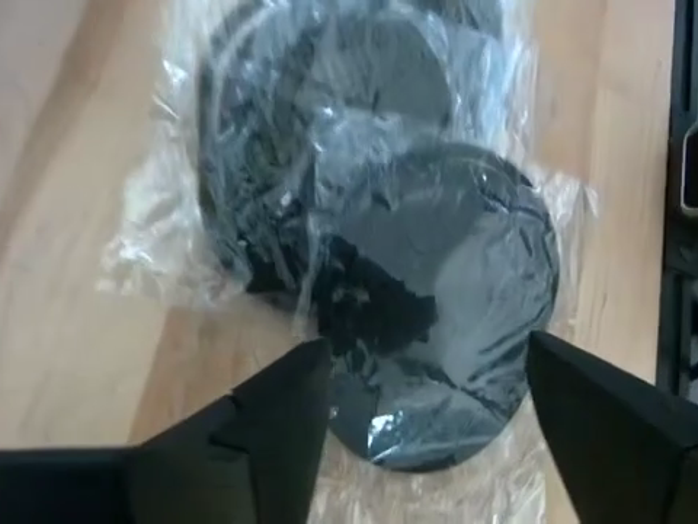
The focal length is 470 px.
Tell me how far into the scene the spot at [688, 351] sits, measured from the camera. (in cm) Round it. 19 cm
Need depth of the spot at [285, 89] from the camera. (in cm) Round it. 13 cm
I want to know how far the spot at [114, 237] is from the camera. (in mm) 136 mm
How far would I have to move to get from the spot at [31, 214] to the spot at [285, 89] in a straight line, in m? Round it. 0.08 m
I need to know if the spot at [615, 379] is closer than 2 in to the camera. no
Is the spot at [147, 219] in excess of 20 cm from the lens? no
